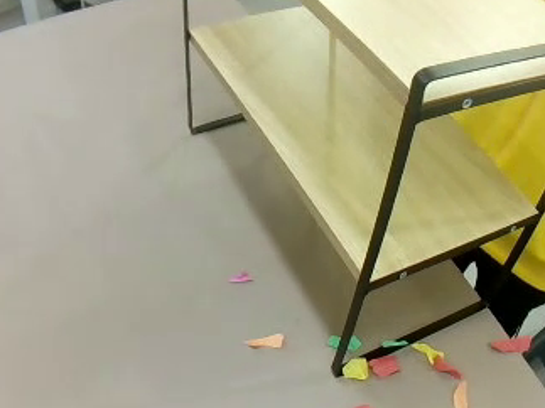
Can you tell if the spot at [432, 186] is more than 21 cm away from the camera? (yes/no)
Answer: yes
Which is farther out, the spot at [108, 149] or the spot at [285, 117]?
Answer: the spot at [108, 149]
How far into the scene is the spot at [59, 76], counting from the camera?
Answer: 95.2 cm
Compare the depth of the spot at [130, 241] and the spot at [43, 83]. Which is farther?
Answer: the spot at [43, 83]
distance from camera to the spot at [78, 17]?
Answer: 107.5 cm
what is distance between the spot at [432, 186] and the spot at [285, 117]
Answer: 15.7 cm
